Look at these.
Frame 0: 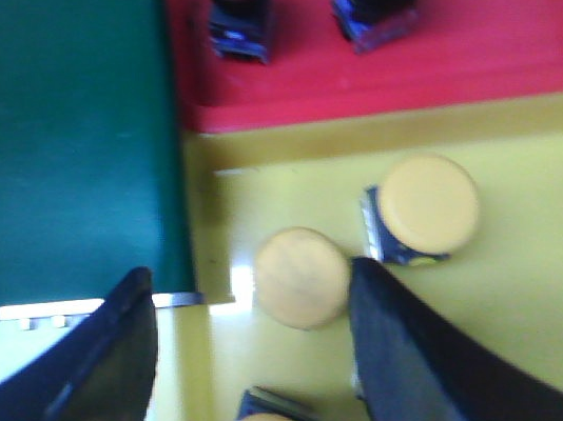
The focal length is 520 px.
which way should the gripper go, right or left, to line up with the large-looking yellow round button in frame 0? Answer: right
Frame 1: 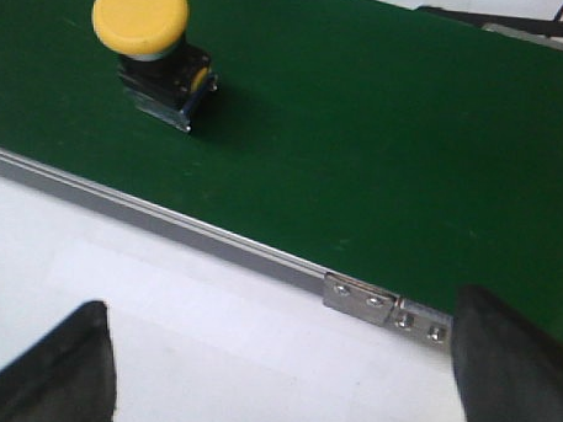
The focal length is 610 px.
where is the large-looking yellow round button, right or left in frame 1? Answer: left
